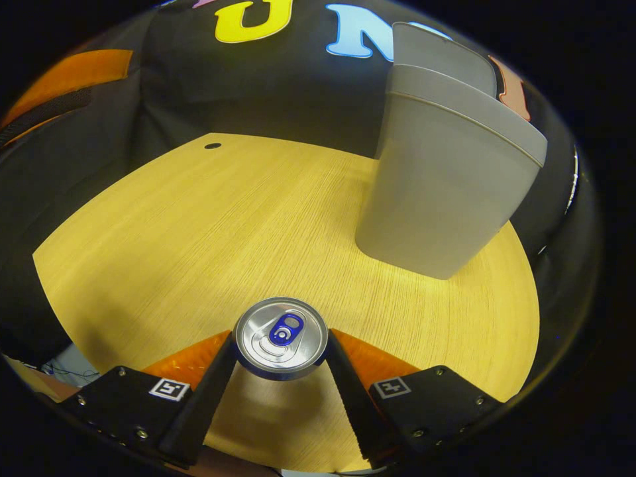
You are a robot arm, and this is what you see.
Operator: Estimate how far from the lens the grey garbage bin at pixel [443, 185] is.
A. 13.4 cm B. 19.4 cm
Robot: B.
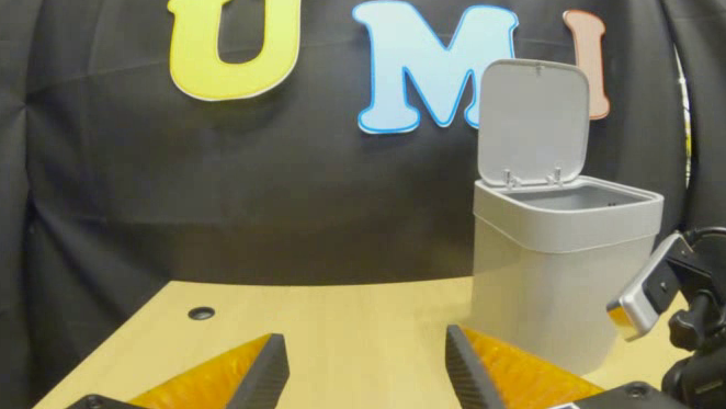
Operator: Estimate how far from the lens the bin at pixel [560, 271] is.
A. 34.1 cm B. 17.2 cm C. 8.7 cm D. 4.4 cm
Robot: A.
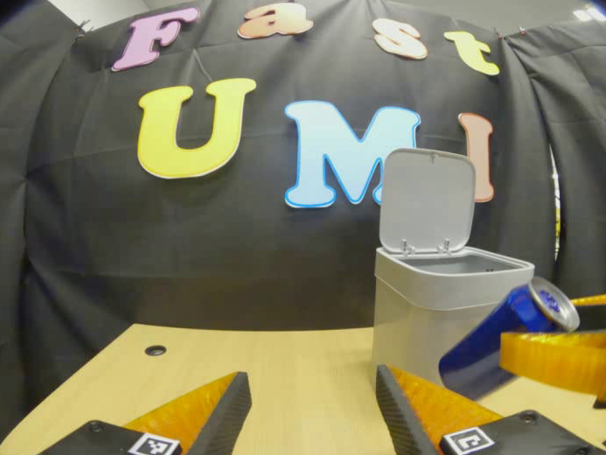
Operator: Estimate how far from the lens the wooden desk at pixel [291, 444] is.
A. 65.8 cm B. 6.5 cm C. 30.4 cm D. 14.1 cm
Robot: C.
